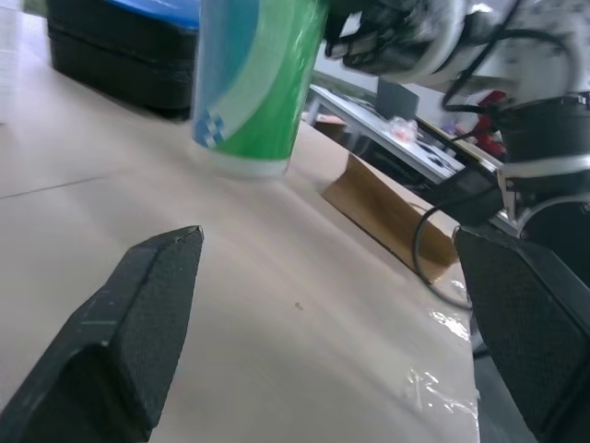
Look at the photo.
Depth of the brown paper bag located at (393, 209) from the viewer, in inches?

Approximately 17.7 inches.

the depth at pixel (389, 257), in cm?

Approximately 39.5 centimetres.

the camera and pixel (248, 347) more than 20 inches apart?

Nope.

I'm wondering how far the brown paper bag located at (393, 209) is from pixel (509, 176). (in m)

Approximately 0.179 metres.

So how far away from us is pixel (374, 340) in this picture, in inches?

Approximately 10.3 inches.

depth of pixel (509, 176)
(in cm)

Approximately 27.6 centimetres.

